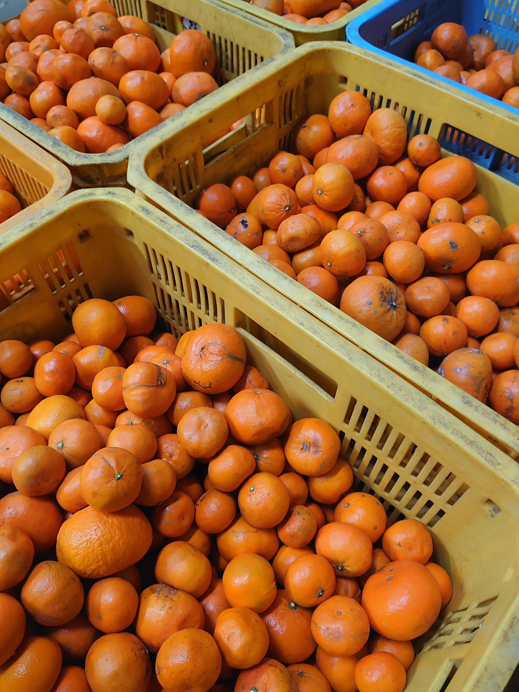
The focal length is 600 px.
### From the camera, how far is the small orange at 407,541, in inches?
I'd say 23.4 inches.

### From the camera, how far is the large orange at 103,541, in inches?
I'd say 20.9 inches.

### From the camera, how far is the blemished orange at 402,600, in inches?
I'd say 21.3 inches.

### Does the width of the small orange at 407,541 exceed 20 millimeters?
Yes

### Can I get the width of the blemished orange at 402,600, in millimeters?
Something like 74 millimeters.

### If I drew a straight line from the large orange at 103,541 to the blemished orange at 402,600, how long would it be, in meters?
approx 0.273 meters

